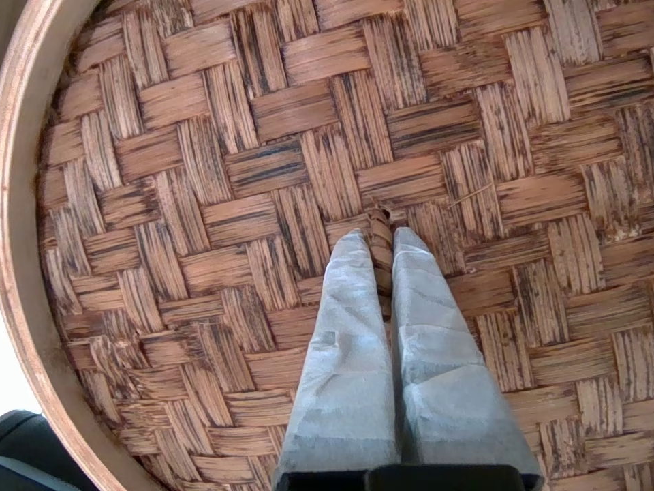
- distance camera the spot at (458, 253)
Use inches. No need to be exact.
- approx. 6 in
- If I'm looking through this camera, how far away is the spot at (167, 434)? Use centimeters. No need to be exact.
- approx. 19 cm
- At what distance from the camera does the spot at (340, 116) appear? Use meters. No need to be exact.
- approx. 0.15 m
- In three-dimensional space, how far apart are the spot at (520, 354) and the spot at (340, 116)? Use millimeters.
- approx. 109 mm
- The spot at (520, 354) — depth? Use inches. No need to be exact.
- approx. 6 in
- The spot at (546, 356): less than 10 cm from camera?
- no
